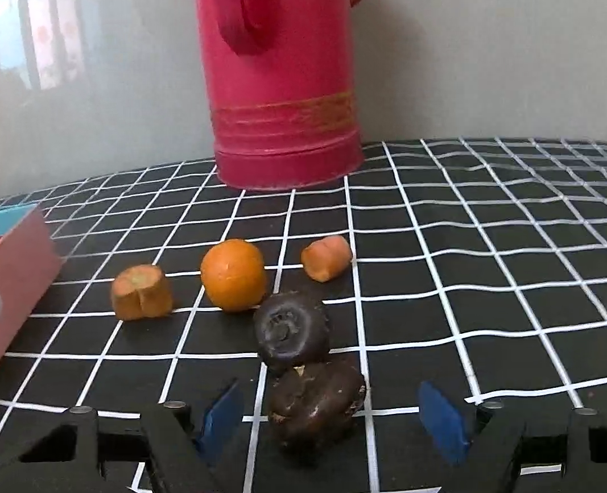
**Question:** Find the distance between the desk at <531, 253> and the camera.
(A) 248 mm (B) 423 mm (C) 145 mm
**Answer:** A

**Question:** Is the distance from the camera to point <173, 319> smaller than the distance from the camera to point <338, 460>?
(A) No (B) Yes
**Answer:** A

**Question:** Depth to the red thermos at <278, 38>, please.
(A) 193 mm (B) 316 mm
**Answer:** B

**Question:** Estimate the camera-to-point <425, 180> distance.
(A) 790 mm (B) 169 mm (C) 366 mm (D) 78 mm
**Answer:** C

